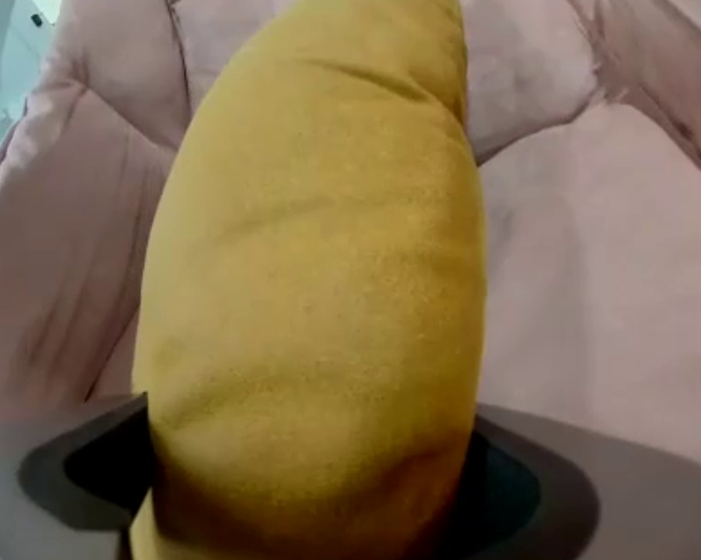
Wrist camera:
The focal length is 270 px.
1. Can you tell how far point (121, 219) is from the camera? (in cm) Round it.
17 cm
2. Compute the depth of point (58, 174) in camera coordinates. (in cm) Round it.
14 cm
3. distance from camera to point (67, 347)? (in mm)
130 mm
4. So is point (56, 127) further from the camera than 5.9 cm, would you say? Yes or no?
yes
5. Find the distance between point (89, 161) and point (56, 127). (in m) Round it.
0.06 m
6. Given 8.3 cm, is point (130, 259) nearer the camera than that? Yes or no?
no
